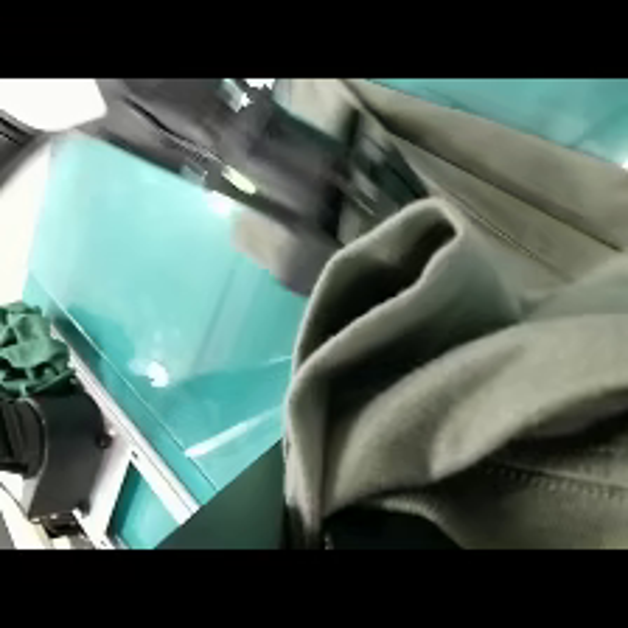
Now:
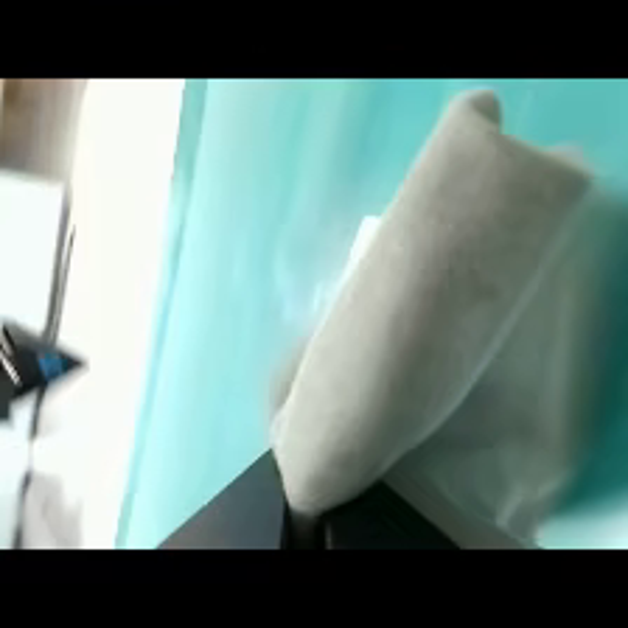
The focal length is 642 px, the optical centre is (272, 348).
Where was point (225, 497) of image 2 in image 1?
on the gripper
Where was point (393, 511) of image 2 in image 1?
on the gripper
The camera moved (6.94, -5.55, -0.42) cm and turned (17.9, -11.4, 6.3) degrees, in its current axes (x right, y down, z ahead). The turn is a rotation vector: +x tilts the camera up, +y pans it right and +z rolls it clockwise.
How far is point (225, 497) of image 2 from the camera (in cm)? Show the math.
Same point in image 1: it moves with the camera, so can't triangulate
Depth ≈ 15.1 cm
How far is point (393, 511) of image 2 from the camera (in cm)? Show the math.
Same point in image 1: it moves with the camera, so can't triangulate
Depth ≈ 14.2 cm
